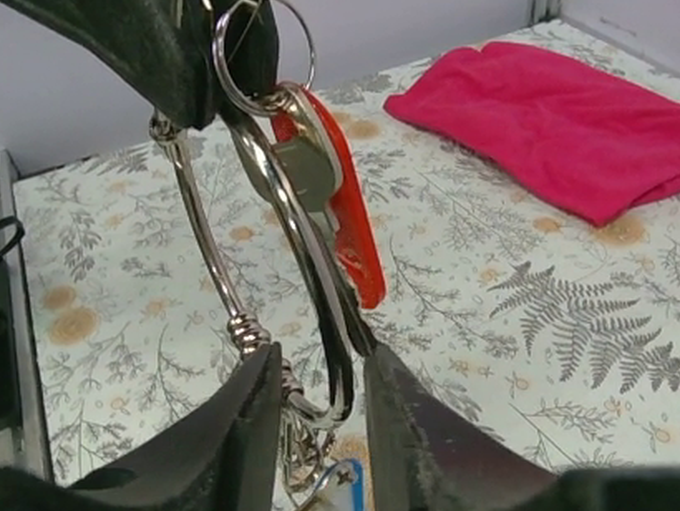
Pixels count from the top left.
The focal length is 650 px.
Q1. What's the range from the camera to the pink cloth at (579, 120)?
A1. Approximately 64.7 cm.

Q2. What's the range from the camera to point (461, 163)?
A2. Approximately 63.3 cm.

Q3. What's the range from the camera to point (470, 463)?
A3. Approximately 8.0 cm.

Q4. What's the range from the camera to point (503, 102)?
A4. Approximately 67.8 cm.

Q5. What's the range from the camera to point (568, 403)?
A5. Approximately 41.7 cm.

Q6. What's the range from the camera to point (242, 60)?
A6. Approximately 10.2 cm.

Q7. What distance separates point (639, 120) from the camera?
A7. Approximately 63.4 cm.

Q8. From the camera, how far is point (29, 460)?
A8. Approximately 42.0 cm.

